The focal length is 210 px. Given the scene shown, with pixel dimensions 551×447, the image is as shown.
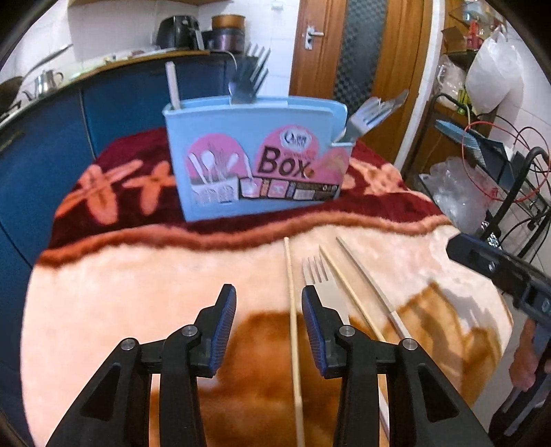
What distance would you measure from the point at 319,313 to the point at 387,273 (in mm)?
123

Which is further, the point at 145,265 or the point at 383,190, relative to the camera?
the point at 383,190

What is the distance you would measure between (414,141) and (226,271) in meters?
1.472

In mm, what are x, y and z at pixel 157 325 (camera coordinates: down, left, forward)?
(65, 82, 127)

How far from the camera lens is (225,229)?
19.7cm

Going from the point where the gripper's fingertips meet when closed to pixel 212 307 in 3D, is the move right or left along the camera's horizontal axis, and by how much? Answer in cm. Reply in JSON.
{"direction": "left", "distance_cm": 2.8}

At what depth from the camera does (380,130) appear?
1.208m

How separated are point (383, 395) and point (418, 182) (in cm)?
56.9

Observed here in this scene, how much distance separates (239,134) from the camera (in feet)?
0.517

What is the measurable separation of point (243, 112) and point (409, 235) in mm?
222

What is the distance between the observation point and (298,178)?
20.7cm

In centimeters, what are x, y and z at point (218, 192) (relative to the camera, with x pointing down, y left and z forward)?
(-4.0, 4.9, 19.1)

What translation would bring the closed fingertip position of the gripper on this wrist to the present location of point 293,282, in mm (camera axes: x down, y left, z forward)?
(2, -18, 34)

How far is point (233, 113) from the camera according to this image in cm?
14.3

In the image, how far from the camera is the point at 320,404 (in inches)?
3.98

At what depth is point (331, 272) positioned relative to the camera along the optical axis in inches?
6.85

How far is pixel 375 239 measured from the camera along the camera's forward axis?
0.679ft

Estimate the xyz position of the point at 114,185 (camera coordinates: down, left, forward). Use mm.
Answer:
(-70, 219, 234)

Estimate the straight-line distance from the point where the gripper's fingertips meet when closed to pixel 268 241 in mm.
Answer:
67

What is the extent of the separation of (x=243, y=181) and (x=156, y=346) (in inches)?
6.07

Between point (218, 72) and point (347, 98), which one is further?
point (347, 98)

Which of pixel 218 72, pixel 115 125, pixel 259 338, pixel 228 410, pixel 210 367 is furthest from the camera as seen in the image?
pixel 218 72

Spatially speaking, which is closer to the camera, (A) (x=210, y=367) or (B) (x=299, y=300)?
(A) (x=210, y=367)

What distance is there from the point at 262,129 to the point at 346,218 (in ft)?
0.433

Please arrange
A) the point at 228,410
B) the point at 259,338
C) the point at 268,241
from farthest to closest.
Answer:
the point at 268,241, the point at 259,338, the point at 228,410

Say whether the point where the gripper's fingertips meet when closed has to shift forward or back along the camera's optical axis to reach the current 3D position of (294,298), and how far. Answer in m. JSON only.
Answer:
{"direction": "forward", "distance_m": 0.024}

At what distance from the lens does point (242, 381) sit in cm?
11.1
